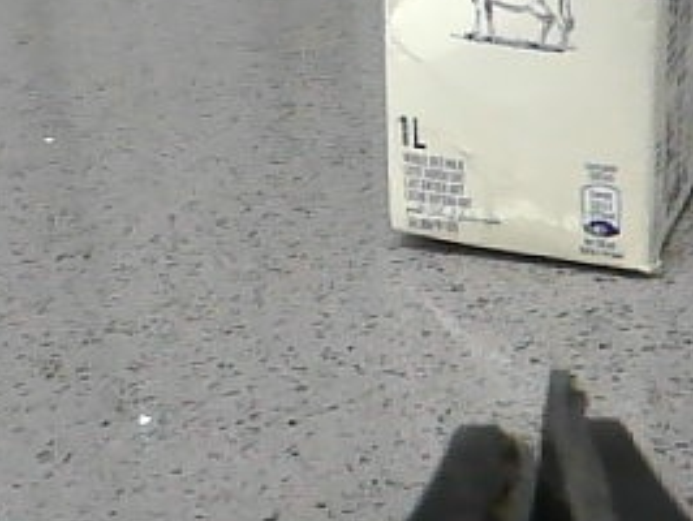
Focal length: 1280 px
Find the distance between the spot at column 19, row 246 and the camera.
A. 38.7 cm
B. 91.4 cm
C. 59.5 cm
A
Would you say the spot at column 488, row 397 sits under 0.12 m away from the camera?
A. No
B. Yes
A
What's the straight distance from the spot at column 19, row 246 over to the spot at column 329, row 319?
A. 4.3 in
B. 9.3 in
A
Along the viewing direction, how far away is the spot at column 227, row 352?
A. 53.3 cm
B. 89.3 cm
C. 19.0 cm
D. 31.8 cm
D
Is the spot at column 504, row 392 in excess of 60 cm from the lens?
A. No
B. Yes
A
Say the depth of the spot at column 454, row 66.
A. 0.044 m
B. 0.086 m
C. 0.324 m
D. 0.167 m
C
